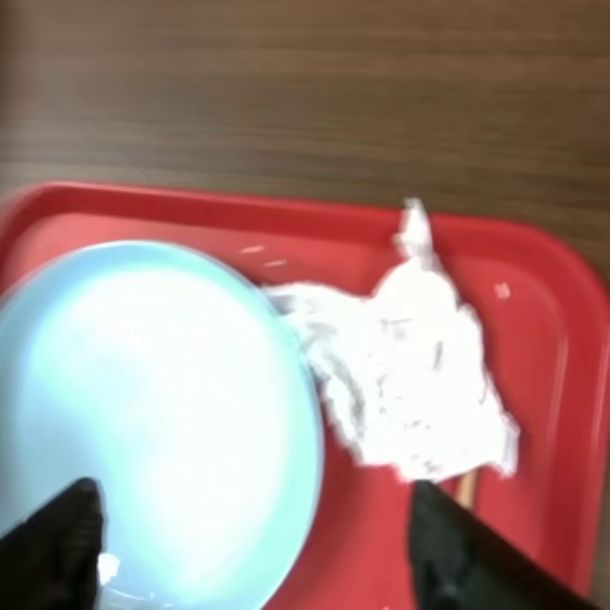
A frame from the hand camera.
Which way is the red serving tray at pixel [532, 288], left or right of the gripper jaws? right
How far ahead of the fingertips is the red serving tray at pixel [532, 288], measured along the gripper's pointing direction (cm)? 13.9
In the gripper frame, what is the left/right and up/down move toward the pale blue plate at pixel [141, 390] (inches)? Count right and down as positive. (-2.2, 3.2)
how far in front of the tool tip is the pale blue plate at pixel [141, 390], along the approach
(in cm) 15.7
